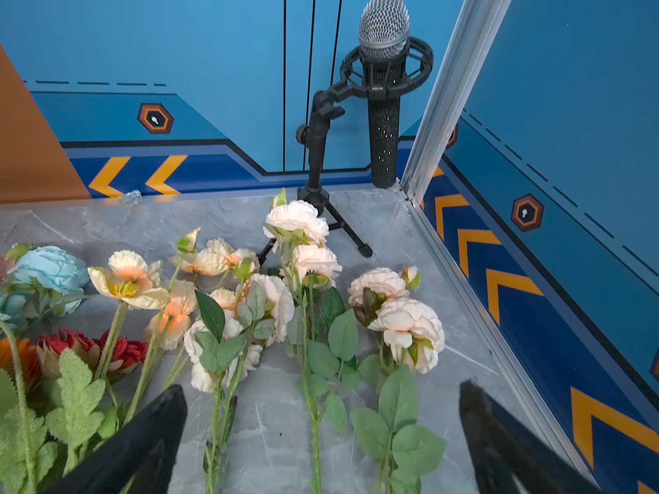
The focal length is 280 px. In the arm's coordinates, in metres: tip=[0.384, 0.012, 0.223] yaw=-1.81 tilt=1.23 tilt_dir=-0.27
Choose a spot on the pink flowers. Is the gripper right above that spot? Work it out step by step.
Pink flowers: at (404, 323)
Spot straight below the gripper: (301, 479)
Error right in the picture ≈ 0.096 m
Error up in the picture ≈ 0.112 m
Picture right, in the arm's axes = (cos(yaw), sin(yaw)) = (cos(-1.81), sin(-1.81)) = (-0.237, -0.972)
Picture up, in the arm's axes = (-sin(yaw), cos(yaw)) = (0.972, -0.237)
Move = error right · picture right + error up · picture up = 0.096 · (-0.237, -0.972) + 0.112 · (0.972, -0.237) = (0.086, -0.120) m
Goal = tip + move = (0.384, 0.012) + (0.086, -0.120) = (0.470, -0.108) m
Distance to move = √(0.086² + (-0.120)²) = 0.148 m
Lined up (within 0.02 m)? 0.148 ≥ 0.02, so no
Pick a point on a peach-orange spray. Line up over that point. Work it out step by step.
Peach-orange spray: at (128, 277)
Spot straight below the gripper: (301, 479)
Error right in the picture ≈ -0.184 m
Error up in the picture ≈ 0.136 m
Picture right, in the arm's axes = (cos(yaw), sin(yaw)) = (cos(-1.81), sin(-1.81)) = (-0.237, -0.972)
Picture up, in the arm's axes = (-sin(yaw), cos(yaw)) = (0.972, -0.237)
Move = error right · picture right + error up · picture up = -0.184 · (-0.237, -0.972) + 0.136 · (0.972, -0.237) = (0.176, 0.147) m
Goal = tip + move = (0.384, 0.012) + (0.176, 0.147) = (0.560, 0.159) m
Distance to move = √(0.176² + 0.147²) = 0.229 m
Lined up before moving (within 0.02 m)? 0.229 ≥ 0.02, so no
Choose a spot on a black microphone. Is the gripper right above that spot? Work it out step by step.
Black microphone: at (383, 86)
Spot straight below the gripper: (301, 479)
Error right in the picture ≈ 0.061 m
Error up in the picture ≈ 0.278 m
Picture right, in the arm's axes = (cos(yaw), sin(yaw)) = (cos(-1.81), sin(-1.81)) = (-0.237, -0.972)
Picture up, in the arm's axes = (-sin(yaw), cos(yaw)) = (0.972, -0.237)
Move = error right · picture right + error up · picture up = 0.061 · (-0.237, -0.972) + 0.278 · (0.972, -0.237) = (0.256, -0.125) m
Goal = tip + move = (0.384, 0.012) + (0.256, -0.125) = (0.640, -0.113) m
Distance to move = √(0.256² + (-0.125)²) = 0.285 m
Lined up (within 0.02 m)? 0.285 ≥ 0.02, so no
